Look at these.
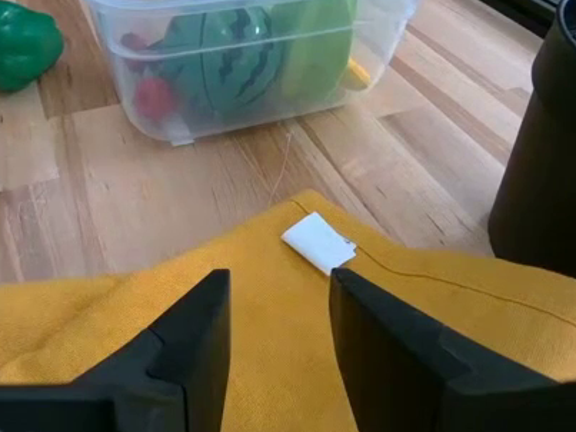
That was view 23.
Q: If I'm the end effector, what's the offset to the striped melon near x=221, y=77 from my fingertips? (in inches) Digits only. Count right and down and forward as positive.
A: (-0.8, -1.4, +5.3)
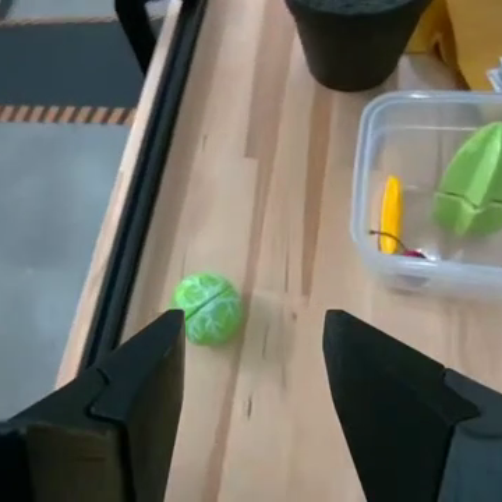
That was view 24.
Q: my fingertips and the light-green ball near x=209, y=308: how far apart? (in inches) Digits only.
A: 7.9
